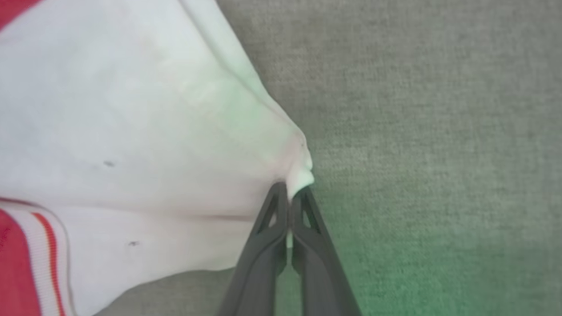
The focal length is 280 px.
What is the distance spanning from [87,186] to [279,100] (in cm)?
7.8

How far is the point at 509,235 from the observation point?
0.092 m

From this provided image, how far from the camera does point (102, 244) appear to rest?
0.107m

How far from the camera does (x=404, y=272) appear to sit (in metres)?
0.095

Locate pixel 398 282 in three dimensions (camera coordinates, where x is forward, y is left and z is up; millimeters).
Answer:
(95, -39, -41)

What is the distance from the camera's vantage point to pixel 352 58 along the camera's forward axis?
0.338ft

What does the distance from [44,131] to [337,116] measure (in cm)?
11.3

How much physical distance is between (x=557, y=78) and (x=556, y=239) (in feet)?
0.184

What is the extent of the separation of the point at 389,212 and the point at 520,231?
0.140 feet

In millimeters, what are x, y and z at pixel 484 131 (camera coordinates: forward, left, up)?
(96, -71, 9)

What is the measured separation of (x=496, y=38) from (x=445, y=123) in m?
0.038

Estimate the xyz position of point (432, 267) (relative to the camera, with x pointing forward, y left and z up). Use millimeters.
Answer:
(94, -50, -36)

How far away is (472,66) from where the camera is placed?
0.098m

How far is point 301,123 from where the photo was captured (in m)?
0.102

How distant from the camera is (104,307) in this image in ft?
0.359

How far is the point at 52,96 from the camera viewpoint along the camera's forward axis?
4.22 inches

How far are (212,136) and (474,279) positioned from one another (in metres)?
0.100

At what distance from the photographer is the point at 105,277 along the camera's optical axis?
0.352ft
